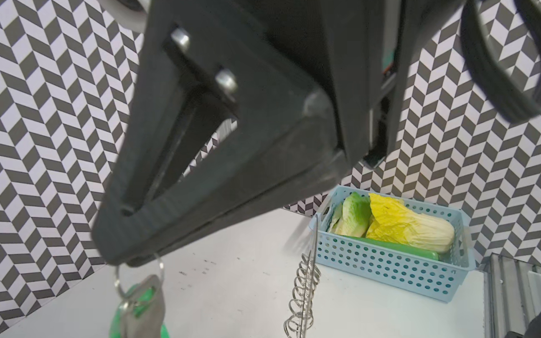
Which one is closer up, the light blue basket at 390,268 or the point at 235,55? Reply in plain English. Of the light blue basket at 390,268 and the point at 235,55, the shallower in depth is the point at 235,55.
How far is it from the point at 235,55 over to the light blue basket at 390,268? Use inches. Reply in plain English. The light blue basket at 390,268 lies at a distance from the point at 235,55 of about 19.8 inches.
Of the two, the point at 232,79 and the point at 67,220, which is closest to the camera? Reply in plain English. For the point at 232,79 versus the point at 67,220, closer to the camera is the point at 232,79.
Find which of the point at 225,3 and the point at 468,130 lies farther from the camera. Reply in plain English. Between the point at 225,3 and the point at 468,130, the greater distance from the camera belongs to the point at 468,130.
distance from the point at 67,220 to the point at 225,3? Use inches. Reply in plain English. The point at 225,3 lies at a distance from the point at 67,220 of about 21.7 inches.
